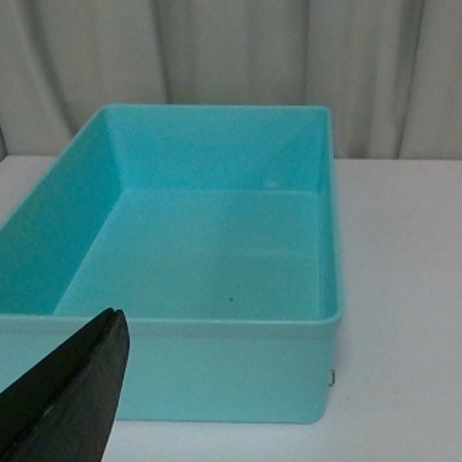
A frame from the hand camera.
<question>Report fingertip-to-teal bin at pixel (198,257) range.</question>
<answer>Distance is 43.2 centimeters.</answer>
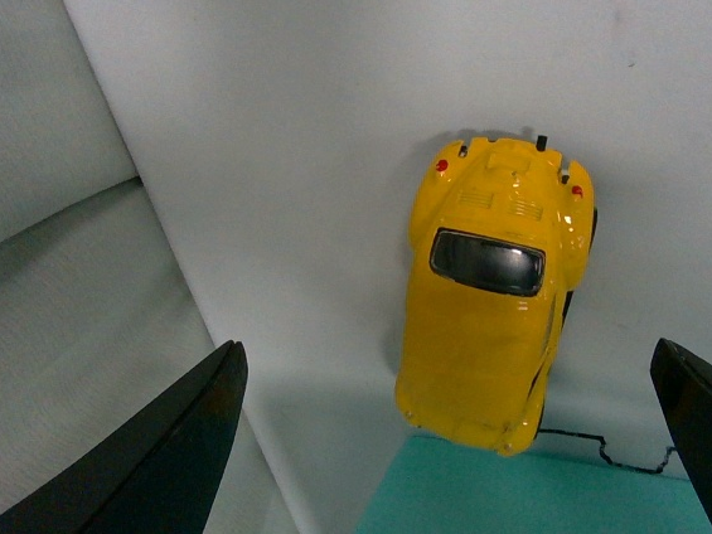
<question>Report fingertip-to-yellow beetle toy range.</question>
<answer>Distance is 2.2 centimeters.</answer>
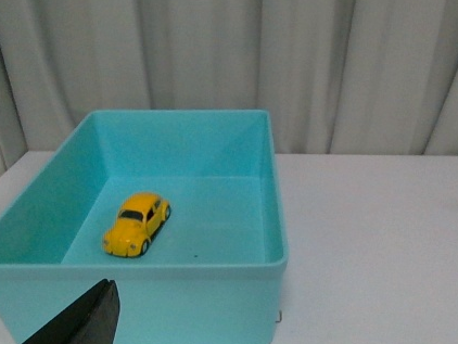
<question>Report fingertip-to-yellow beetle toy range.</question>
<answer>Distance is 38.2 centimeters.</answer>
